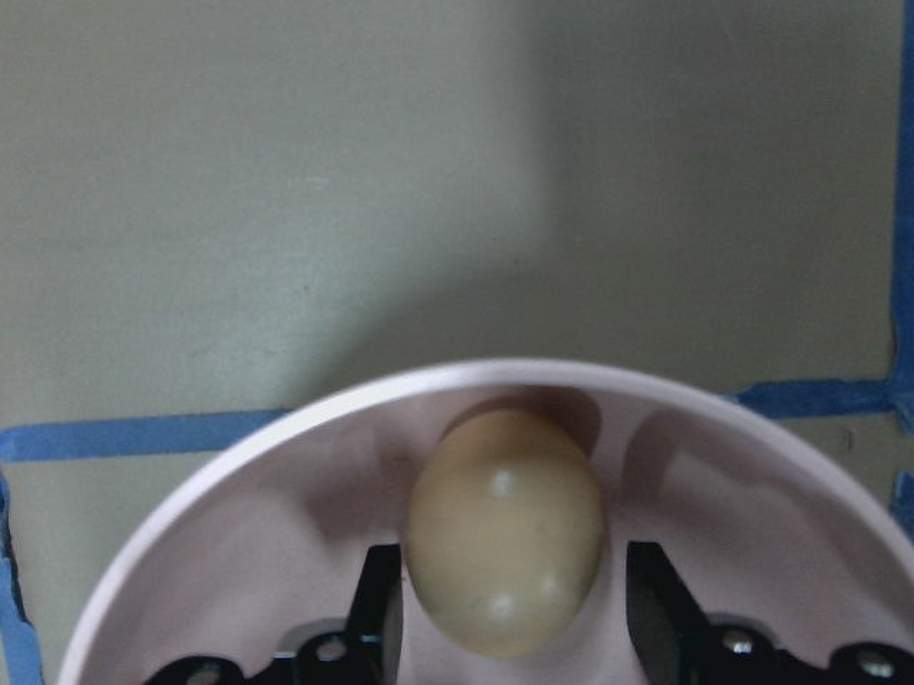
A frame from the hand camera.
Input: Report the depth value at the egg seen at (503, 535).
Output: Around 13.8 cm.
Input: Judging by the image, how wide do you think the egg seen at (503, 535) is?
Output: The egg seen at (503, 535): about 4.4 cm.
